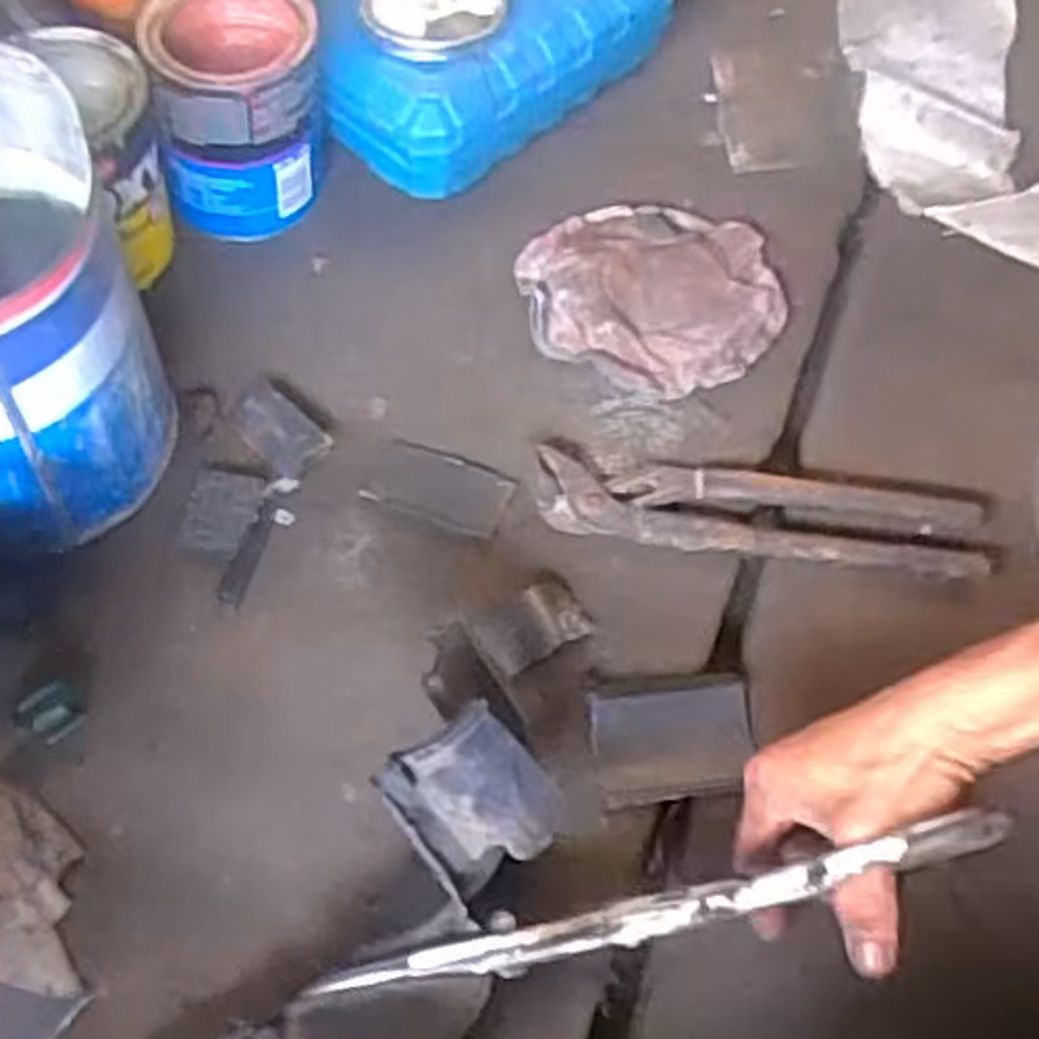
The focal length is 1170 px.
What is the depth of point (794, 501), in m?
0.632
